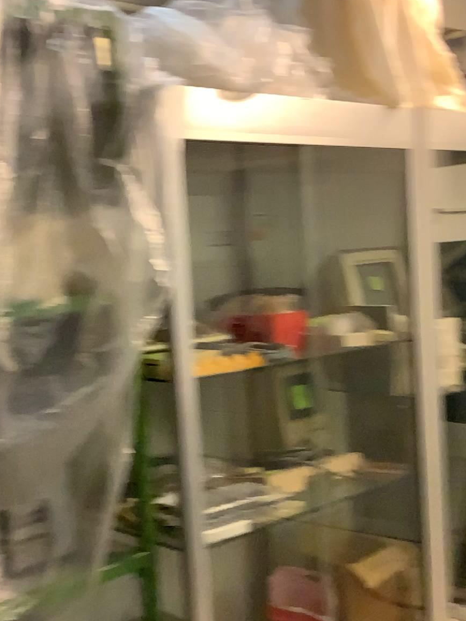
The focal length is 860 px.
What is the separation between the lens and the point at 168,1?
2.61 m

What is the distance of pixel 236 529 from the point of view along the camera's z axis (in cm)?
209

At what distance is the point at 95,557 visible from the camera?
2009 mm

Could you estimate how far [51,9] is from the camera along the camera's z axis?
1918 mm

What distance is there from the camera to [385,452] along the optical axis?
3.68 m

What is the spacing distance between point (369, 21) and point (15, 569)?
1948mm

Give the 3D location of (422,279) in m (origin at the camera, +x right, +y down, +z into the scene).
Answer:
(0.62, -0.10, 2.89)

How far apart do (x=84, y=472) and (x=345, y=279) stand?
133 cm

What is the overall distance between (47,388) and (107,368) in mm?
149

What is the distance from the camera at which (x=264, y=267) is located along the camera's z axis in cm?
346

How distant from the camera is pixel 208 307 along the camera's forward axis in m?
2.89

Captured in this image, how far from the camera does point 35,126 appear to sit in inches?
75.4

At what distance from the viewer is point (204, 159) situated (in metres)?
2.96

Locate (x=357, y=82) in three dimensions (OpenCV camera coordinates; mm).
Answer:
(374, -688, 2632)

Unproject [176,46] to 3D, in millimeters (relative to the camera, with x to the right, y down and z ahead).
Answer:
(-140, -650, 2114)

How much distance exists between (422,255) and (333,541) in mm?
1201

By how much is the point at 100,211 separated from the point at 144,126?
0.74 ft

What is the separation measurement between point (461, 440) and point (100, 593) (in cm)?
198
